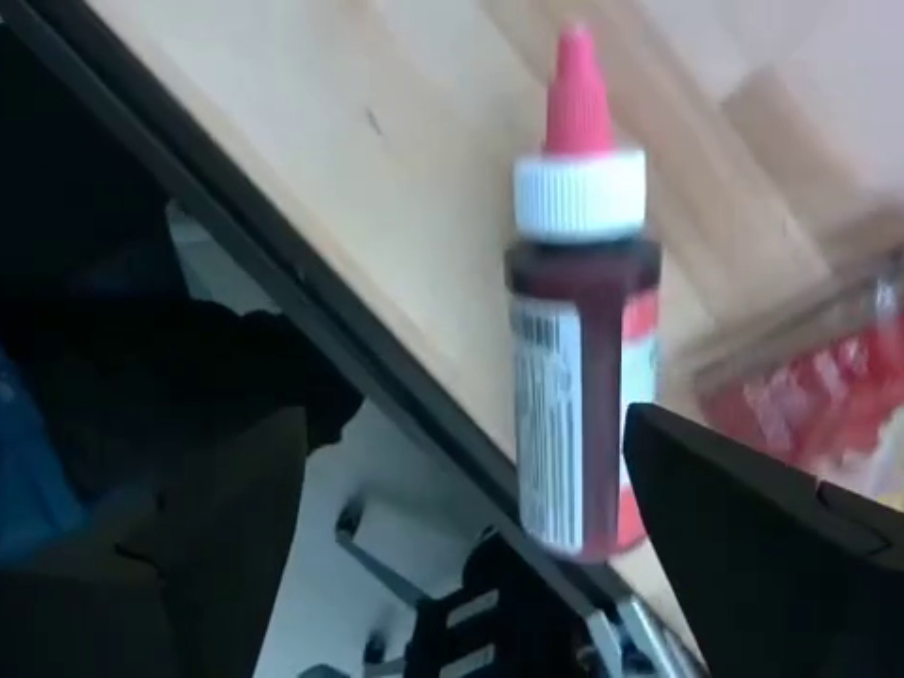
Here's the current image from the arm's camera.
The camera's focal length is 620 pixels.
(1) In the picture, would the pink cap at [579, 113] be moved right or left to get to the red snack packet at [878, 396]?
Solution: Right
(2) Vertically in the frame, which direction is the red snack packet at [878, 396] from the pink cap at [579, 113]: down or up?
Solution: Down
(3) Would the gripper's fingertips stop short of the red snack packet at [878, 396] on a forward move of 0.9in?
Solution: Yes
